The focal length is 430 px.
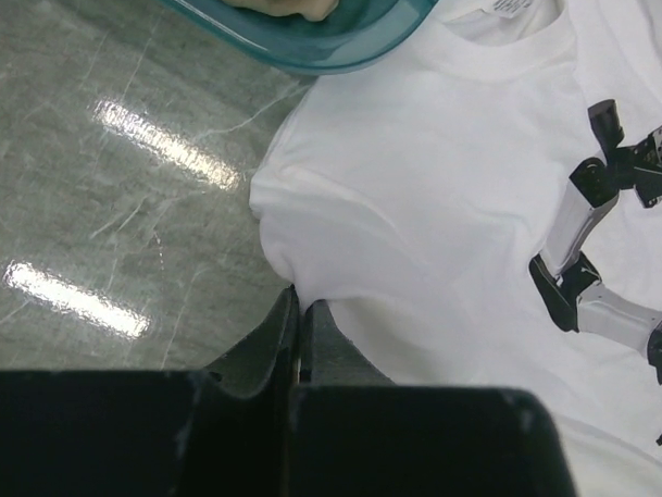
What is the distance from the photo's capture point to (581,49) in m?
0.343

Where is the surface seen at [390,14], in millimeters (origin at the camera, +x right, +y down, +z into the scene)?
(30, -118, 213)

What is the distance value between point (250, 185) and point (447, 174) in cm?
14.5

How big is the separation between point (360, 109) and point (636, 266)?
0.287 metres

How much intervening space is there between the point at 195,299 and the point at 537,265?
0.267m

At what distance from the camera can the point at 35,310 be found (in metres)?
0.250

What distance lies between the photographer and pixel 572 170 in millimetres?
349

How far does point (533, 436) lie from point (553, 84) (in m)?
0.369

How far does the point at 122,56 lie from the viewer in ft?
0.830

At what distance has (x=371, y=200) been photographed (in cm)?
29.6

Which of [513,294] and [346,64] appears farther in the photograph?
[513,294]

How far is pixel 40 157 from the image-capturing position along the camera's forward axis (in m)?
0.245

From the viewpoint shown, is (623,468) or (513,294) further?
(623,468)

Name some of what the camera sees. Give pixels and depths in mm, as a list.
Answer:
- white t-shirt [434,203]: 311 mm

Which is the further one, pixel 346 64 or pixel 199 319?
pixel 199 319

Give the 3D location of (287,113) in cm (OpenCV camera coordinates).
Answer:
(-2.9, -9.0, 28.3)

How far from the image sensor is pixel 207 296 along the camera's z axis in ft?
0.910

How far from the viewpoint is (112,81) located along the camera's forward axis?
253 mm
